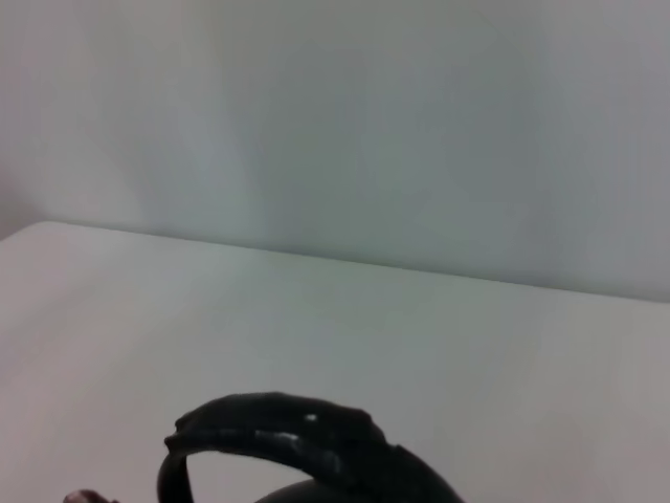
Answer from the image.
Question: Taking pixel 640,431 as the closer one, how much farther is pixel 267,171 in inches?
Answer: 9

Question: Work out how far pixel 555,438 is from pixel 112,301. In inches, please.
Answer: 16

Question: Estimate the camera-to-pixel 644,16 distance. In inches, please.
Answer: 13

